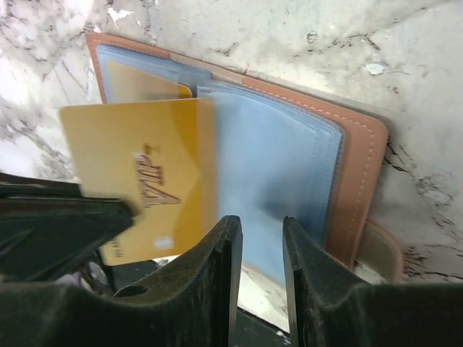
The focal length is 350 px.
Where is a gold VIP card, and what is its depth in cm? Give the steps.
Pixel: (140, 144)
Edges: (80, 186), (214, 177)
Size in pixels = sqrt((214 - 80)^2 + (186 - 177)^2) = 134 px
Real size: about 5.4 cm
Distance = focal length * real size / size in pixels = 350 * 5.4 / 134 = 14.1 cm
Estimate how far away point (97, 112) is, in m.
0.126
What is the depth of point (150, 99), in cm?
15.9
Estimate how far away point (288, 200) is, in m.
0.143
